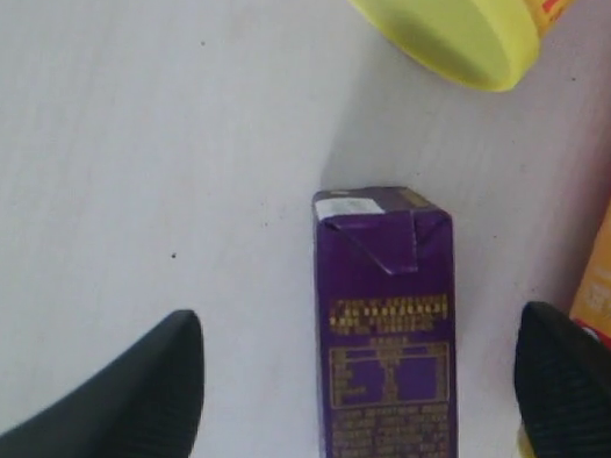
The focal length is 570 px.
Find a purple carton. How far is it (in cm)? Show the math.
Position in the image: (383, 241)
Edges: (319, 344), (455, 340)
Span in pixels = √((455 - 319)² + (344 - 340)²) = 136 px
Real span ≈ 3.1 cm
Depth = focal length · real span / span in pixels = 570 · 3.1 / 136 = 13.0 cm
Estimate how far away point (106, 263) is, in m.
0.175
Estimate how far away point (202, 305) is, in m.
0.180
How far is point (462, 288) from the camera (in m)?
0.190
